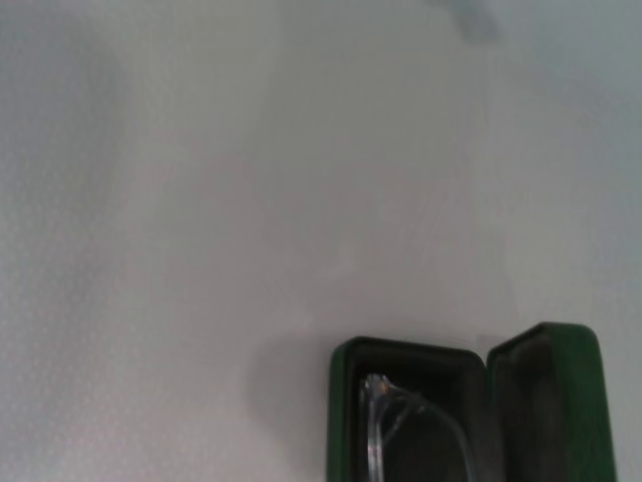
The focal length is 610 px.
> Tell me if point (x=316, y=279) is nearer to the camera than 0.2 m.
Nope.
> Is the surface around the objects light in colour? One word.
Yes
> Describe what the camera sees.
A dark green case sits open at the bottom right of the view, with clear-framed glasses inside. The rest is a mostly bare, pale grey surface with soft shadows. The case is cut off by the bottom edge of the image.
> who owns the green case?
Can't tell from the photo who owns it.
> quick check: the open case at (x=346, y=367) or the raised lid at (x=557, y=403) closer to cam?
The raised lid.
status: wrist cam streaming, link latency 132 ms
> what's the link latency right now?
Link latency is 132 ms.
> From the camera, how far is point (x=210, y=343)?
About 0.22 m.
